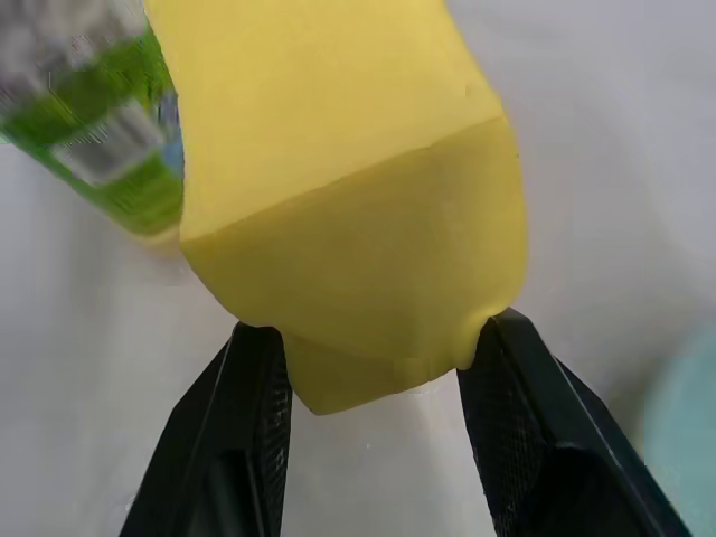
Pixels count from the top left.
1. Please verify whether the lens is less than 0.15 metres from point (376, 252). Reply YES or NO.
YES
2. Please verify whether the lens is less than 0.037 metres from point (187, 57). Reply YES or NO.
NO
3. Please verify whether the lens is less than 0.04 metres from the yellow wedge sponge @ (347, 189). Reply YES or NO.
NO
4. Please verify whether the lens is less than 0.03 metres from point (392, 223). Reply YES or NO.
NO
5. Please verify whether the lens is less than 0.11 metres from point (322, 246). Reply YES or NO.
YES
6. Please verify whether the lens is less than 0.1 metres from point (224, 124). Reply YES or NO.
YES
